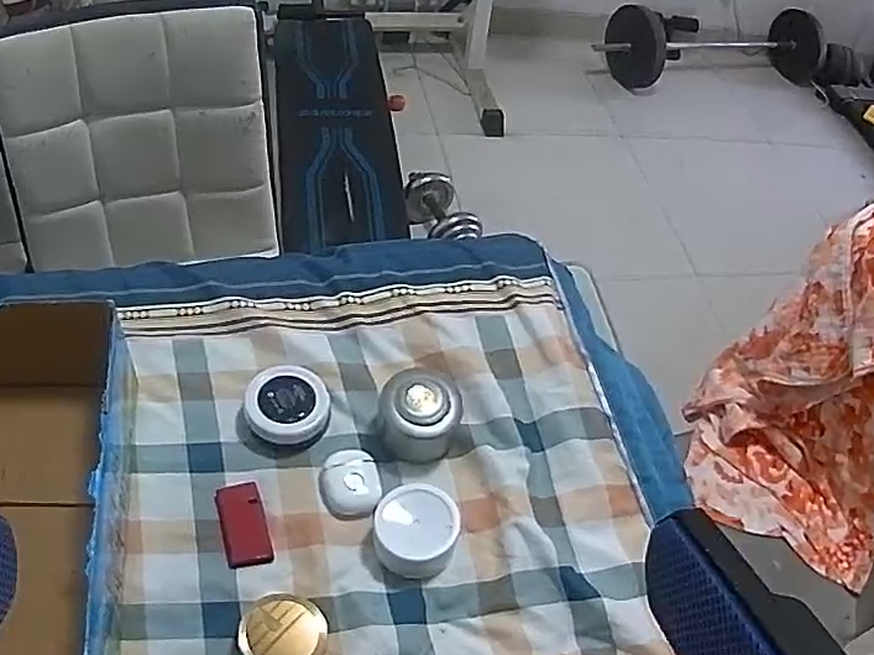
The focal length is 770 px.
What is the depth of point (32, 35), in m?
0.940
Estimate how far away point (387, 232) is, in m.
1.690
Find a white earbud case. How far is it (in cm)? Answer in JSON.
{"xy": [350, 481], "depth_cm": 61.7}
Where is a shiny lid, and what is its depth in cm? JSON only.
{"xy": [419, 412], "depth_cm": 63.4}
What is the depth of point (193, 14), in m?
0.968
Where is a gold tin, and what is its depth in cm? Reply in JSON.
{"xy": [282, 638], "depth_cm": 51.5}
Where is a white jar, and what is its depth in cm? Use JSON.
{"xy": [415, 532], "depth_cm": 56.6}
